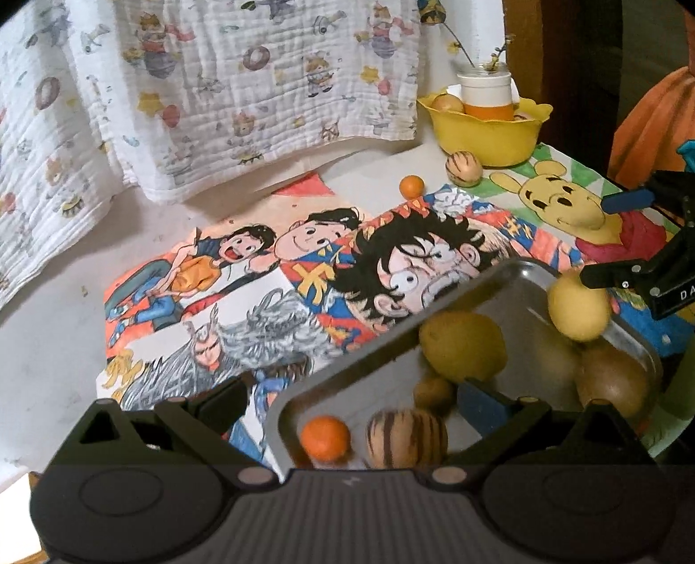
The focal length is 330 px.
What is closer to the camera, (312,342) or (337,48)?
(312,342)

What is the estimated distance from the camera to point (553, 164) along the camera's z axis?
1.511 ft

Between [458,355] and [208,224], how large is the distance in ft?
1.293

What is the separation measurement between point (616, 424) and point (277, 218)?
0.453m

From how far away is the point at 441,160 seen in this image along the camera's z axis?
51.5cm

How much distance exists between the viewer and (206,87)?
0.318 metres

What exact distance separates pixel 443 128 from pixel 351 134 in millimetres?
143

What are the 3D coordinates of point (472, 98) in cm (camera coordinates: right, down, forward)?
(18.8, -28.2, 42.1)

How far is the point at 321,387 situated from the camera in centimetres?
25.2

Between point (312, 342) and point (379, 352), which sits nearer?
point (379, 352)

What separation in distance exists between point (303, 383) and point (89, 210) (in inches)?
13.05

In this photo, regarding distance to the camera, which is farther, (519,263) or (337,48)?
(337,48)

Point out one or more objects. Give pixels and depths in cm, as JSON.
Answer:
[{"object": "yellow lemon", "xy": [578, 310], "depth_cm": 21.8}, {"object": "yellow-green pear", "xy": [461, 344], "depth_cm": 21.6}, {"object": "metal tray", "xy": [509, 276], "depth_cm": 30.5}, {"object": "striped melon", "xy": [404, 439], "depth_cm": 17.4}, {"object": "brown kiwi", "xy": [609, 378], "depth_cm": 16.7}]

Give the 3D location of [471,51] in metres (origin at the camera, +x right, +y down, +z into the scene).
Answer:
(0.239, -0.460, 0.500)

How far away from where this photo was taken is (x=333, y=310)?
320mm

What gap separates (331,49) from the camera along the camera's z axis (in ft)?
1.218

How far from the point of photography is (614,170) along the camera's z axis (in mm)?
558

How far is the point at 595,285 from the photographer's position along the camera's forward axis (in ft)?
0.617
